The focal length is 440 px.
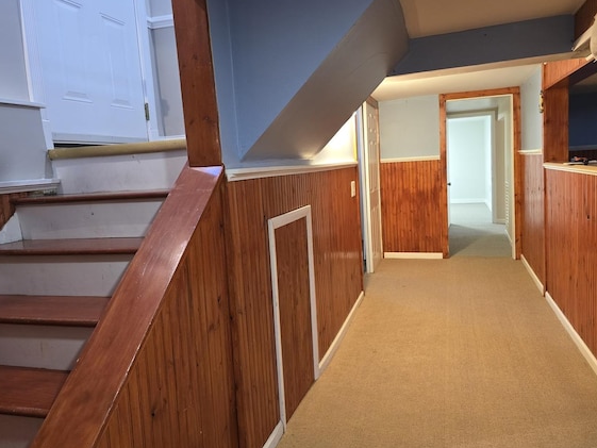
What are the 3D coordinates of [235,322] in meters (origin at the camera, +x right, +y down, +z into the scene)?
(-0.24, 0.38, 1.69)

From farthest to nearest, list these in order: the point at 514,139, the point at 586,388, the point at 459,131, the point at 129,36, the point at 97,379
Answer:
the point at 459,131, the point at 514,139, the point at 129,36, the point at 586,388, the point at 97,379

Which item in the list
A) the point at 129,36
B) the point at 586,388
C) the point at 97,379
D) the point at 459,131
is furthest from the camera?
the point at 459,131

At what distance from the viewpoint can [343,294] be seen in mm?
3321

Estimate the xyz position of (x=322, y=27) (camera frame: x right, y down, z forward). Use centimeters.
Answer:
(9, -75, 164)

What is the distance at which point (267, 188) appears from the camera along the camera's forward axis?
196cm

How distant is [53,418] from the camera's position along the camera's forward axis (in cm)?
105

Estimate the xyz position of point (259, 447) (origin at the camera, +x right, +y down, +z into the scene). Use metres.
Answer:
(-0.17, 0.95, 1.89)

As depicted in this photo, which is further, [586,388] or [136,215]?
[586,388]

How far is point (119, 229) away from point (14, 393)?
71 cm

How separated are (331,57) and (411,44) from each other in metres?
1.03

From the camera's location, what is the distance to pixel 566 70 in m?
2.80

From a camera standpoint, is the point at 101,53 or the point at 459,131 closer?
the point at 101,53

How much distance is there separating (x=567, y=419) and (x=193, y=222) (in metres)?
2.00

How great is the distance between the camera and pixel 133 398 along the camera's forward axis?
1.14m

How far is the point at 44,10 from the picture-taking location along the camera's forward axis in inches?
87.3

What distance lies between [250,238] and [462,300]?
2.68 meters

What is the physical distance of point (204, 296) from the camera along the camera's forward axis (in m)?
1.51

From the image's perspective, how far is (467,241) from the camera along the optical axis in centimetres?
636

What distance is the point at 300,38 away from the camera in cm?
167

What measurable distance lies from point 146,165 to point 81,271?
596mm

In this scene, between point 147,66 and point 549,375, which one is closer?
point 549,375

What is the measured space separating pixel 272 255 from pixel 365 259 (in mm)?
3214
